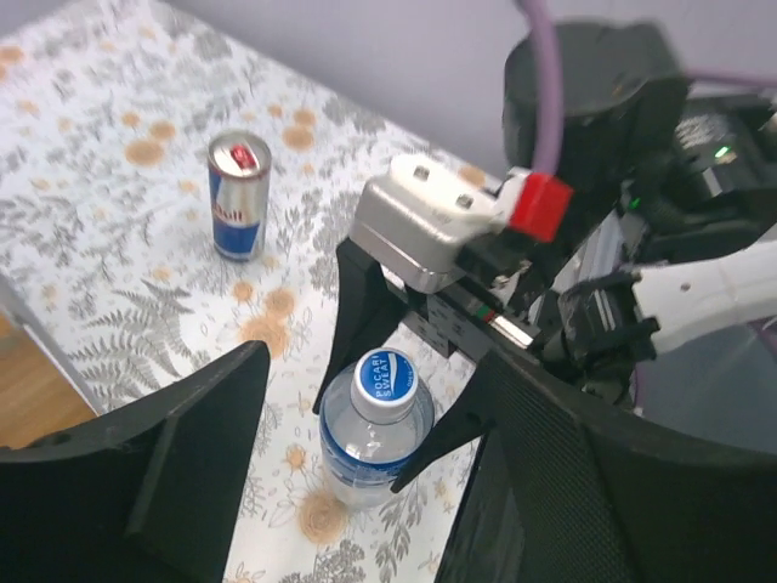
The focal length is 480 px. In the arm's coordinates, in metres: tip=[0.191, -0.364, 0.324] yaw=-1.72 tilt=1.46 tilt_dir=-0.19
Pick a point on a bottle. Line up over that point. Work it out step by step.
Bottle: pixel (376, 415)
Spot straight below the gripper: (281, 508)
Gap right in the image ≈ 0.021 m
Gap up in the image ≈ 0.006 m
Image right, in the arm's axes = (cos(yaw), sin(yaw)) = (cos(-1.72), sin(-1.72)) = (-0.149, -0.989)
Image up, in the arm's axes = (-sin(yaw), cos(yaw)) = (0.989, -0.149)
Move = gap right * image right + gap up * image up = 0.021 * (-0.149, -0.989) + 0.006 * (0.989, -0.149) = (0.003, -0.022) m
Goal = tip + move = (0.191, -0.364) + (0.003, -0.022) = (0.194, -0.386) m
Length of the move = sqrt(0.003^2 + (-0.022)^2) = 0.022 m
Lined up before moving (within 0.02 m)? 0.022 >= 0.02, so no
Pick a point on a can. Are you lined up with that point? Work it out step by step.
Can: pixel (238, 154)
Spot straight below the gripper: (281, 508)
Gap right in the image ≈ -0.077 m
Gap up in the image ≈ 0.249 m
Image right, in the arm's axes = (cos(yaw), sin(yaw)) = (cos(-1.72), sin(-1.72)) = (-0.149, -0.989)
Image up, in the arm's axes = (-sin(yaw), cos(yaw)) = (0.989, -0.149)
Move = gap right * image right + gap up * image up = -0.077 * (-0.149, -0.989) + 0.249 * (0.989, -0.149) = (0.258, 0.039) m
Goal = tip + move = (0.191, -0.364) + (0.258, 0.039) = (0.449, -0.325) m
Length of the move = sqrt(0.258^2 + 0.039^2) = 0.261 m
Lined up (within 0.02 m)? 0.261 >= 0.02, so no
